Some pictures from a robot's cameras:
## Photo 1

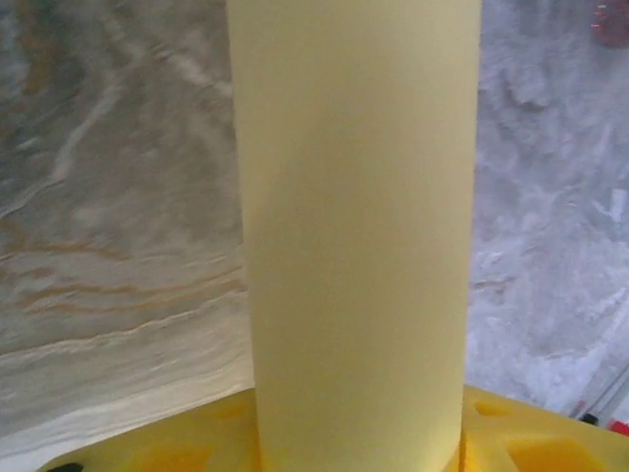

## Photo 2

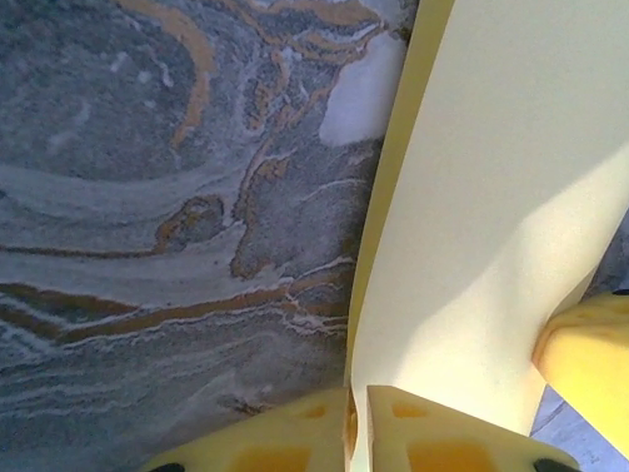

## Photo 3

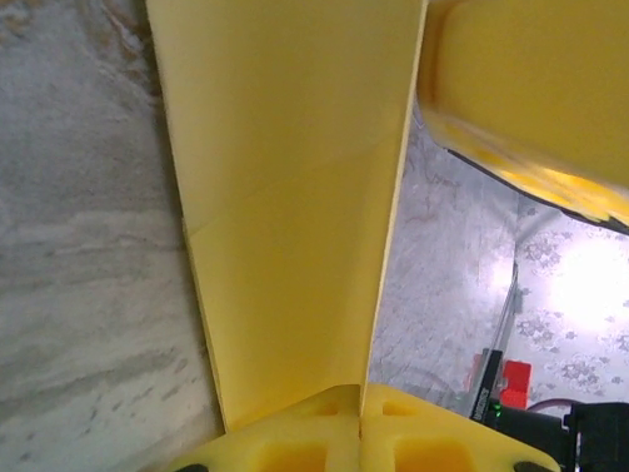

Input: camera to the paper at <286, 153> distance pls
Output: Somewhere near 6.9 cm.
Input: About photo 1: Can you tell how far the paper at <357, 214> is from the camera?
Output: It's about 5.0 cm away.
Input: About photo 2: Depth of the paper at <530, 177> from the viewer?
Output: About 10.7 cm.
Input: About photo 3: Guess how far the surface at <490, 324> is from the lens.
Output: Maybe 43.3 cm.
